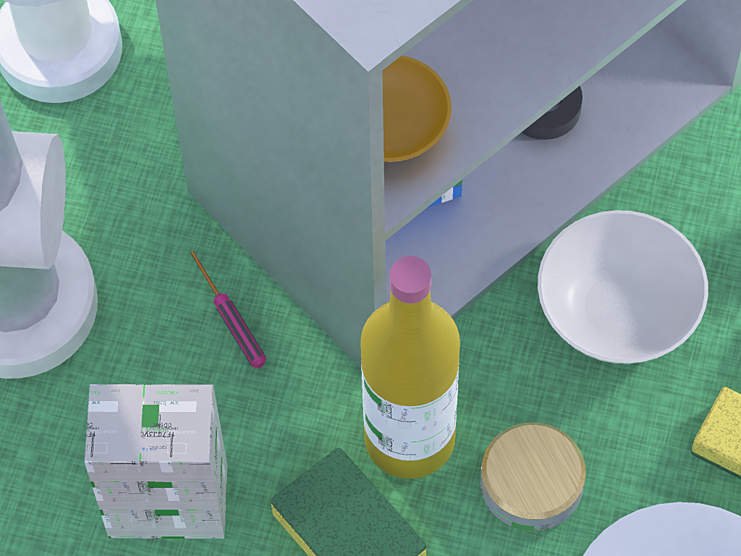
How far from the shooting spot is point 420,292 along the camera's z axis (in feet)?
5.64

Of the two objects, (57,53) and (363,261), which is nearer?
(363,261)

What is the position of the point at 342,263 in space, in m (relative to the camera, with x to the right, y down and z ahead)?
(-0.022, -0.011, 1.873)

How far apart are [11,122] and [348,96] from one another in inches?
23.39

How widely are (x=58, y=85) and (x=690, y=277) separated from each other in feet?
1.90

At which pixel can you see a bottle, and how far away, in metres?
[409,376], 1.801 metres

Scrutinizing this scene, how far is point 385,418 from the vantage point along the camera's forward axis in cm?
187.4

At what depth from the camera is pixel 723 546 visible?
76.11 inches

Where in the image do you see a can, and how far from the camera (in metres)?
(532,476), 1.936 metres

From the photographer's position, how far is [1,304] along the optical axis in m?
1.95

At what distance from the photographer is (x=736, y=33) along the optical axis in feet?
6.75

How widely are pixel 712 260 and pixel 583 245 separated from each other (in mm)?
115

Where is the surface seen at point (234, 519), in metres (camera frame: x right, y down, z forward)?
(-0.112, 0.198, 1.960)

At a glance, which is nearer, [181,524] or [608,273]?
[181,524]

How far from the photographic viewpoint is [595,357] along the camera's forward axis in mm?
1976

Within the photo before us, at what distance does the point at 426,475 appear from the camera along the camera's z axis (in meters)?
1.97

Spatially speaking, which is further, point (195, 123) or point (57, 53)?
point (57, 53)

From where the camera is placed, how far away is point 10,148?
5.831 feet

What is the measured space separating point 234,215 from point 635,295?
350 millimetres
